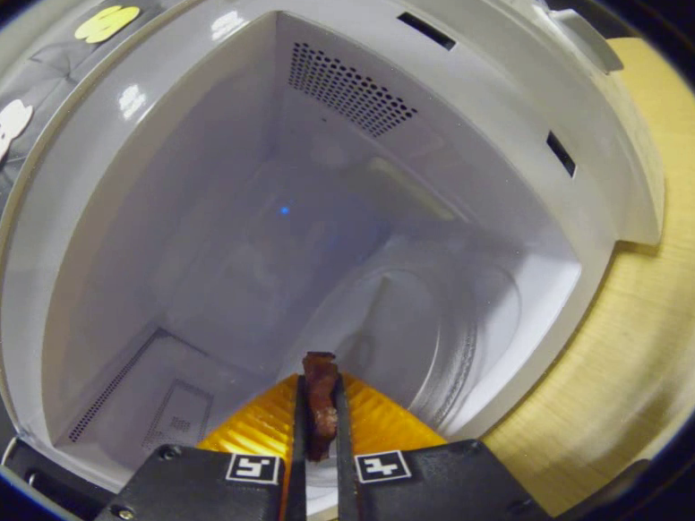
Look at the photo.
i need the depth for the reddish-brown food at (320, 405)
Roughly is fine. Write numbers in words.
one hundred two millimetres

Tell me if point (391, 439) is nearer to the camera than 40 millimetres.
no

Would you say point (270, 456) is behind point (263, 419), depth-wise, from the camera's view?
no

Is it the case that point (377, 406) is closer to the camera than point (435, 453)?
no

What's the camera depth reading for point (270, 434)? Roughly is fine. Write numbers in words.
seventy-seven millimetres

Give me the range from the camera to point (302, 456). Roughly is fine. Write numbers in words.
sixty-eight millimetres

